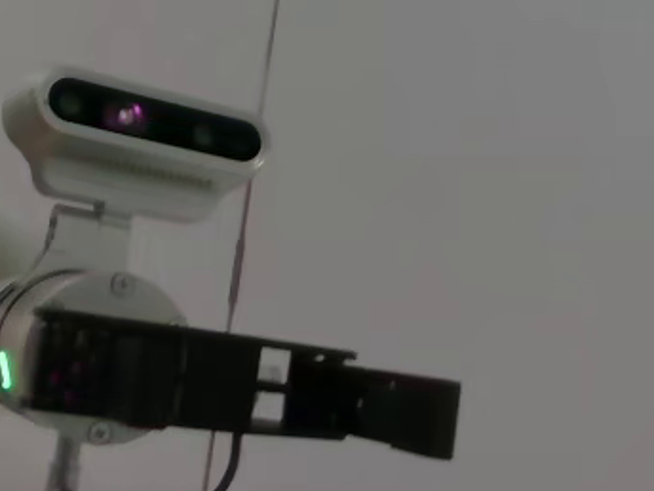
Tell me the distance between the camera and the surface at (556, 297). [m] Round it. 0.81 meters
Not the pixel distance, the real one: how far is the surface at (453, 246) from the surface at (584, 305)? [m] Round it. 0.11 meters
What's the distance to the surface at (584, 305) from the camera position? [m] Round it. 0.81 meters
